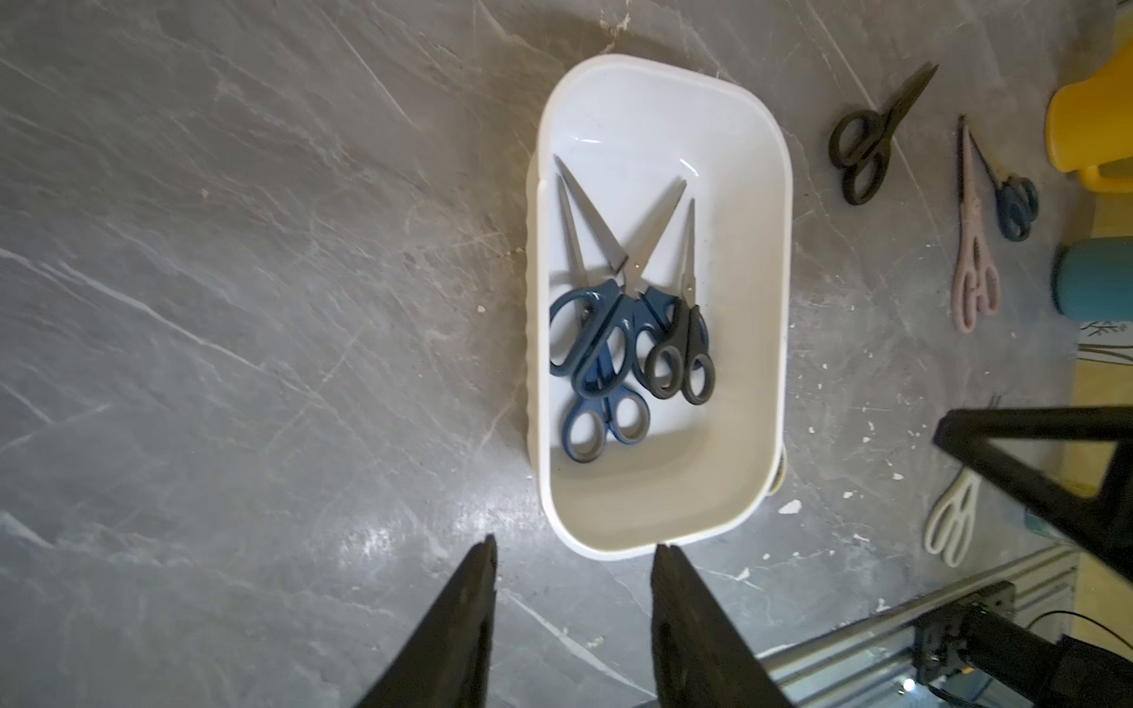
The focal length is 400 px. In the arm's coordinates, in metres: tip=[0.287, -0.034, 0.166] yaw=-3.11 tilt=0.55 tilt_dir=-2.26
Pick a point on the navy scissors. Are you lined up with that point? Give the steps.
Navy scissors: pixel (599, 409)
Spot straight below the gripper: (471, 415)
Error right in the picture: about 0.084 m
Error up in the picture: about -0.002 m
Picture right, in the arm's axes = (cos(yaw), sin(yaw)) = (cos(-3.11), sin(-3.11)) = (-1.000, -0.032)
Picture up, in the arm's axes = (-sin(yaw), cos(yaw)) = (0.032, -1.000)
Move = error right * picture right + error up * picture up = 0.084 * (-1.000, -0.032) + (-0.002) * (0.032, -1.000) = (-0.084, -0.001) m
New position = tip + move = (0.287, -0.034) + (-0.084, -0.001) = (0.203, -0.035) m
Distance to move = sqrt((-0.084)^2 + (-0.001)^2) = 0.084 m
Lined up (within 0.02 m)? 0.084 >= 0.02, so no
